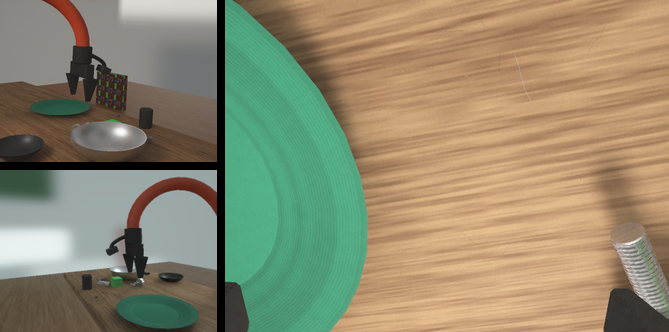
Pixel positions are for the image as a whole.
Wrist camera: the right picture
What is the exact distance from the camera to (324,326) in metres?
0.207

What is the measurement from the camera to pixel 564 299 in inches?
8.51

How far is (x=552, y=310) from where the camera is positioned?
0.720ft

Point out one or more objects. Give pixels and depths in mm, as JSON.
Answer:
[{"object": "bolt", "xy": [641, 265], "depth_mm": 175}]

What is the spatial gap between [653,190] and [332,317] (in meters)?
0.181

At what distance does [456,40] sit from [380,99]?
44mm

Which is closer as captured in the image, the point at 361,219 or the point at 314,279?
the point at 361,219

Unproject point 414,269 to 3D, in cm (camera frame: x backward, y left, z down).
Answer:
(-21.2, 1.8, 5.9)

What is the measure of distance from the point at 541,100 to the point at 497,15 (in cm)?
4.2

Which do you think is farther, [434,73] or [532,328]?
[532,328]

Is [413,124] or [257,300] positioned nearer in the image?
[413,124]

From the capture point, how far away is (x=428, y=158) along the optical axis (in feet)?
0.608

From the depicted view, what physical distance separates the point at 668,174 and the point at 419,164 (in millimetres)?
122

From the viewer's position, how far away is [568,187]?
18.8cm

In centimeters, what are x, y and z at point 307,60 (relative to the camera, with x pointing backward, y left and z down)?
(-16.9, 6.3, -4.8)

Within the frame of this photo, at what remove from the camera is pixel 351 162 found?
168 mm

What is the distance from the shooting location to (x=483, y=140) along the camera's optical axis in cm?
18.1

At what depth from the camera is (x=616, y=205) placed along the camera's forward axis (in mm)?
191
